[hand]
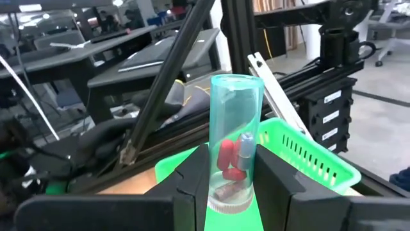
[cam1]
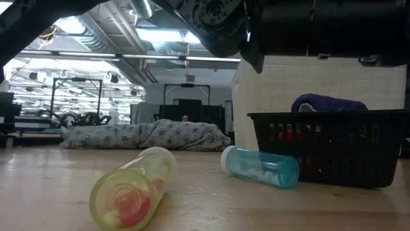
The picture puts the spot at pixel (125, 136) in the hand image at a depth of 29.0 centimeters.
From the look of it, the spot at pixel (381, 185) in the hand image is 20.5 centimeters from the camera.
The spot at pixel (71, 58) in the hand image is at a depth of 60.3 centimeters.
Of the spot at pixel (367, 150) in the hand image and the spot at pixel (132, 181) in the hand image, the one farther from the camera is the spot at pixel (367, 150) in the hand image.
